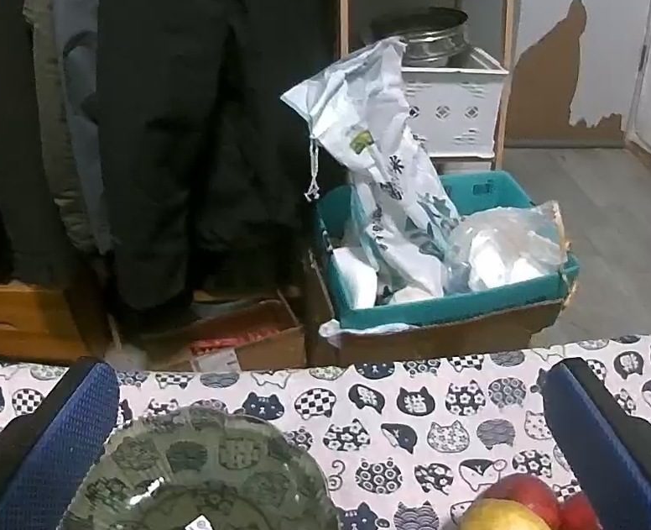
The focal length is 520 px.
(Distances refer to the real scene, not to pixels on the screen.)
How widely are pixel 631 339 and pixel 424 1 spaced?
0.816m

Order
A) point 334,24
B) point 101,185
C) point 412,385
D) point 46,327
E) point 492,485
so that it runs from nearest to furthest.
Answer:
point 492,485 → point 412,385 → point 101,185 → point 334,24 → point 46,327

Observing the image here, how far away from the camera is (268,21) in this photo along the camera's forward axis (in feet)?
1.959

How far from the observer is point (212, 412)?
0.446 meters

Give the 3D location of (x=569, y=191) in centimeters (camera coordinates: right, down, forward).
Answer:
(81.1, -22.8, 156.5)

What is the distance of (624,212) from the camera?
1.466 meters

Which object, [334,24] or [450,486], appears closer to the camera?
[450,486]

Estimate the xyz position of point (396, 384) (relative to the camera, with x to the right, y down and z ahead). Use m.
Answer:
(0.071, 0.121, 0.507)

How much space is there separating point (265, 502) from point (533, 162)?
163.7 centimetres

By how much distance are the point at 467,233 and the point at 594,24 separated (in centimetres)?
138.3

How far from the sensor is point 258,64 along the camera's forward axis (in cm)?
61.3

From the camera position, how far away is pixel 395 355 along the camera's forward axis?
0.694 metres

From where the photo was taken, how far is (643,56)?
1.599 meters

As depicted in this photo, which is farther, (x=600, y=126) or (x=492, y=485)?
(x=600, y=126)

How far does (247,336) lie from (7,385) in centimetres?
44.4

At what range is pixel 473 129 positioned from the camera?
0.855 m

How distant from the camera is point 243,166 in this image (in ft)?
2.328

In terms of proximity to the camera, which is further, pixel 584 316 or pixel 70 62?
pixel 584 316

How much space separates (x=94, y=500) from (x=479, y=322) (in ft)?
1.724

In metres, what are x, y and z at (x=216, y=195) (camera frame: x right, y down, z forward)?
(-0.157, -0.099, 0.728)

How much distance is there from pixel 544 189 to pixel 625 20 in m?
0.754

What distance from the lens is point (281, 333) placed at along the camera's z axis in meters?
0.852

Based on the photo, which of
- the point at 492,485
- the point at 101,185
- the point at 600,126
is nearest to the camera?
the point at 492,485
